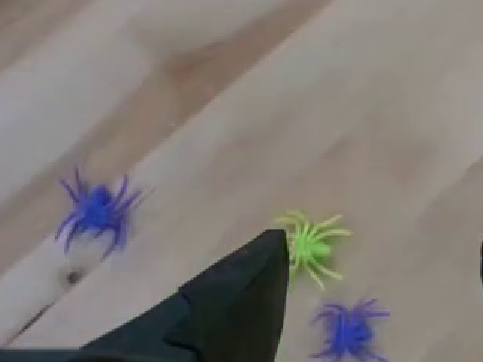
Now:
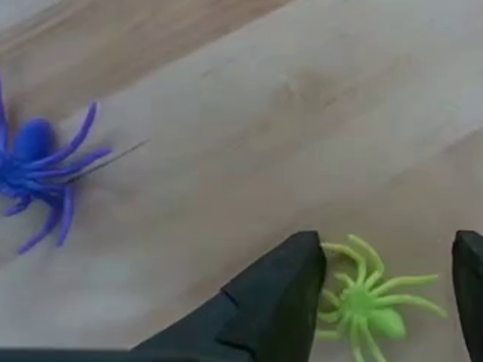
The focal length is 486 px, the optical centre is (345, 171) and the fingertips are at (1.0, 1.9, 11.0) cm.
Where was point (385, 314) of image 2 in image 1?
[318, 246]
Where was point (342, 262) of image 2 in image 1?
[286, 224]
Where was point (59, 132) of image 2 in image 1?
[111, 190]
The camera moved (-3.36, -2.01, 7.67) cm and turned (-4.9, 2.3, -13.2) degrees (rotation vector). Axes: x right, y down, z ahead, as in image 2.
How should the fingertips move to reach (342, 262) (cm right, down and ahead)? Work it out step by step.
Match in image 1: (286, 224)
Lens distortion: small
Without the rotation = (286, 224) rotated by (4.9, -2.3, 13.2) degrees = (261, 166)
Disparity in y = 166 - 262 = -96 px
Pixels from centre = 166 - 171 = -5 px
Depth = (focal length · move down - pixels from centre · move ahead) / disparity = (486 · (-2.01) - (-5) · 7.67) / (-96) = (-976.86 - (-38.35)) / (-96) = -938.51 / (-96) = 9.8 cm
Right of the camera = (x - centre x) · depth / focal length = (342 - 345) · 9.8 / 486 = -0.1 cm
Down from the camera = (y - centre y) · depth / focal length = (262 - 171) · 9.8 / 486 = 1.8 cm
From the fingertips = (right, down, depth) - fingertips = (-0.1, 1.8, 9.8) - (1.0, 1.9, 11.0) = (-1.1, -0.1, -1.2) cm
Would the fingertips close on that exact spot? yes
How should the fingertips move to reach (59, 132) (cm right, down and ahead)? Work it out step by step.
Match in image 1: (111, 190)
Lens distortion: small
Without the rotation = (111, 190) rotated by (4.9, -2.3, 13.2) degrees = (92, 91)
Disparity in y = 91 - 132 = -41 px
Pixels from centre = 91 - 171 = -80 px
Depth = (focal length · move down - pixels from centre · move ahead) / disparity = (486 · (-2.01) - (-80) · 7.67) / (-41) = (-976.86 - (-613.6)) / (-41) = -363.26 / (-41) = 8.9 cm
Right of the camera = (x - centre x) · depth / focal length = (59 - 345) · 8.9 / 486 = -5.2 cm
Down from the camera = (y - centre y) · depth / focal length = (132 - 171) · 8.9 / 486 = -0.7 cm
From the fingertips = (right, down, depth) - fingertips = (-5.2, -0.7, 8.9) - (1.0, 1.9, 11.0) = (-6.2, -2.6, -2.1) cm
Would the fingertips close on that exact spot? no
